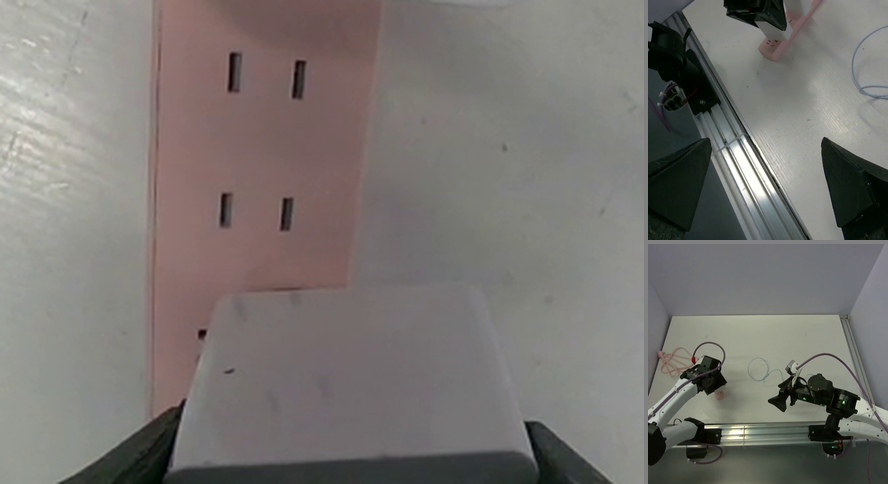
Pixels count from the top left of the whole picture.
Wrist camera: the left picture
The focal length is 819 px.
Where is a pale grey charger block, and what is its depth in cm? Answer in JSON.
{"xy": [348, 435], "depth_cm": 11.9}
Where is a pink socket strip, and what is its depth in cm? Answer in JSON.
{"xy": [263, 124], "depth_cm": 16.3}
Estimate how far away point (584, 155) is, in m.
0.212
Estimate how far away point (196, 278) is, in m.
0.174
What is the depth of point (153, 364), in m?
0.181
